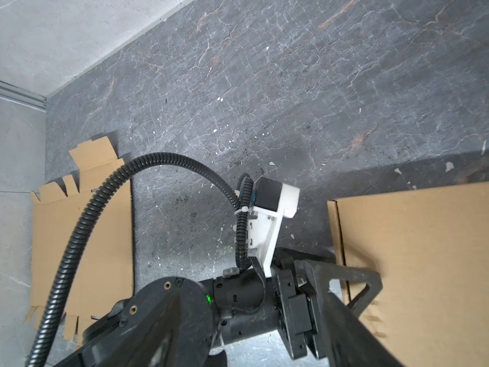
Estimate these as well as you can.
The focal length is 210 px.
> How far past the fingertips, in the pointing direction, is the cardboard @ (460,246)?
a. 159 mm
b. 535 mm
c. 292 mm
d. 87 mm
d
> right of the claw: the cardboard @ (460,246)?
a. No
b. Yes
b
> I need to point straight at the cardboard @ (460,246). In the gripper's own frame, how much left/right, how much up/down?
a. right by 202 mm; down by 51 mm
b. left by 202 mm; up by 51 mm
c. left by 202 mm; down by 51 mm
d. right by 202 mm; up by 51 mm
a
